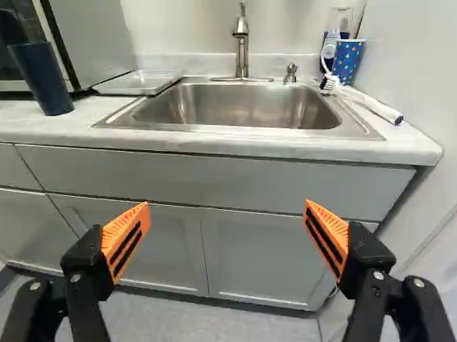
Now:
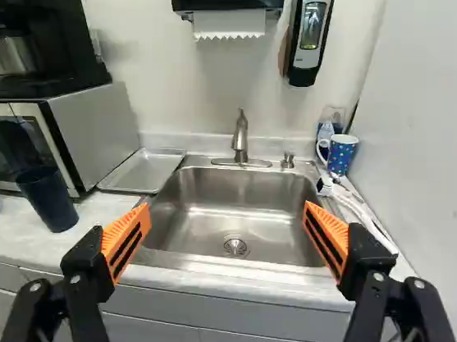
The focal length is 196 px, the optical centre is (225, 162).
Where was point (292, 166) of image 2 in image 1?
[295, 81]
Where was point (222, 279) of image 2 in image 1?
[223, 136]
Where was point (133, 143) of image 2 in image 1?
[128, 61]
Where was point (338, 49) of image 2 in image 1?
out of view
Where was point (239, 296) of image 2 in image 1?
[240, 151]
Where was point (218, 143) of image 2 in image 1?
[217, 64]
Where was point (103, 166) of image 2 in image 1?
[98, 71]
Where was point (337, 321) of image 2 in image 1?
[340, 177]
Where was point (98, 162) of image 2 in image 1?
[93, 64]
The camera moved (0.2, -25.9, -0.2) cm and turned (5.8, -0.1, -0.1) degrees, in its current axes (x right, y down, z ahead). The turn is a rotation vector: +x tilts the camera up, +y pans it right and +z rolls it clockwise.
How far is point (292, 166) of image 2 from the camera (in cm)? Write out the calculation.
In image 1: (295, 81)
Lens distortion: small
Without the rotation = (295, 81) rotated by (-5.8, 0.1, 0.1) degrees = (293, 103)
Shift in y = 103 - 166 = -63 px
Pixels from centre = 103 - 162 = -59 px
Depth = (focal length * move down - pixels from centre * move ahead) / shift = (196 * (-25.9) - (-59) * (-0.2)) / (-63) = (-5076.4 - 11.8) / (-63) = -5088.2 / (-63) = 80.8 cm
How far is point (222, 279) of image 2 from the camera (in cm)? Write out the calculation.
In image 1: (223, 136)
Lens distortion: small
Without the rotation = (223, 136) rotated by (-5.8, 0.1, 0.1) degrees = (223, 156)
Shift in y = 156 - 279 = -123 px
Pixels from centre = 156 - 162 = -6 px
Depth = (focal length * move down - pixels from centre * move ahead) / shift = (196 * (-25.9) - (-6) * (-0.2)) / (-123) = (-5076.4 - 1.2) / (-123) = -5077.6 / (-123) = 41.3 cm
